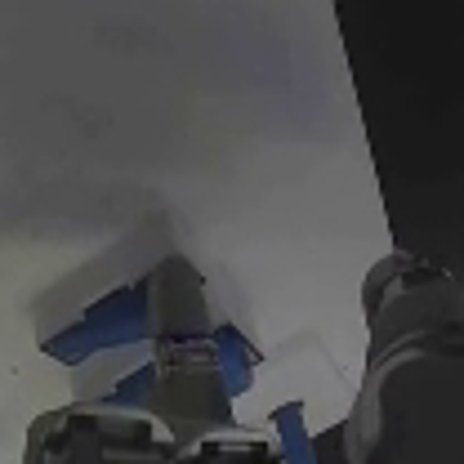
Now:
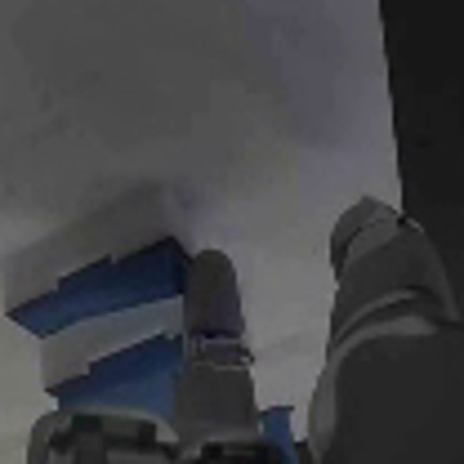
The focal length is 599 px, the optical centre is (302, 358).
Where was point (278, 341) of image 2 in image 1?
[283, 341]
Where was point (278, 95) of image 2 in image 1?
[258, 114]
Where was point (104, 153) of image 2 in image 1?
[114, 189]
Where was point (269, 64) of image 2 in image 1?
[248, 89]
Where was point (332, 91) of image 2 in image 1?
[304, 102]
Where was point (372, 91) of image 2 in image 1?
[339, 96]
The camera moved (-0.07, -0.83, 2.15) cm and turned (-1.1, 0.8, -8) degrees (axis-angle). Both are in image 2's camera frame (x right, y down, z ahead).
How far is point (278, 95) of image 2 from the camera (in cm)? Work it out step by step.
In image 1: (258, 114)
Lens distortion: too large to triangulate
Depth by eye ~ 14.3 cm
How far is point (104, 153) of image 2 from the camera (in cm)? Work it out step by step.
In image 1: (114, 189)
Lens distortion: too large to triangulate
Depth by eye ~ 14.0 cm
